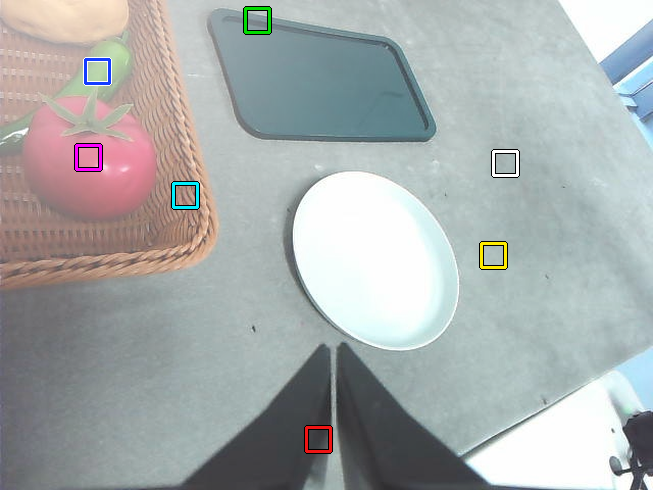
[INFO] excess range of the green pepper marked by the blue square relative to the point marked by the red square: 25.6 cm
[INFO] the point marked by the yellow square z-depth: 54.7 cm
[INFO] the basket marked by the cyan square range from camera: 33.1 cm
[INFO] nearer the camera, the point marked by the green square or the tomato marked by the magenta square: the tomato marked by the magenta square
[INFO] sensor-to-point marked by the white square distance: 64.3 cm
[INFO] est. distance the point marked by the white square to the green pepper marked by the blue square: 50.7 cm
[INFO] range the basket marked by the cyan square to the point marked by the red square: 26.8 cm
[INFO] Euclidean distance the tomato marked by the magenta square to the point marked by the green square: 31.2 cm
